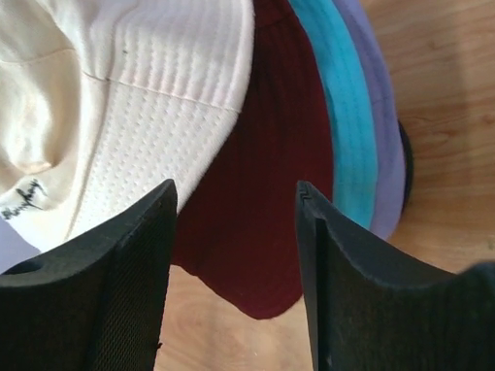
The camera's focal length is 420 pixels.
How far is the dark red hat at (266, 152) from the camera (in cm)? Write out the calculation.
Actual span ~ 17.0 cm
Edges: (231, 302), (298, 22)
Span in the image = sqrt((298 - 231)**2 + (302 - 22)**2) = 288 px
Depth = focal length * actual span / span in the image = 420 * 17.0 / 288 = 24.8 cm
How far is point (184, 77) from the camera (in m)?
0.17
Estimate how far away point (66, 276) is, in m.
0.07
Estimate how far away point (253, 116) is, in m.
0.21
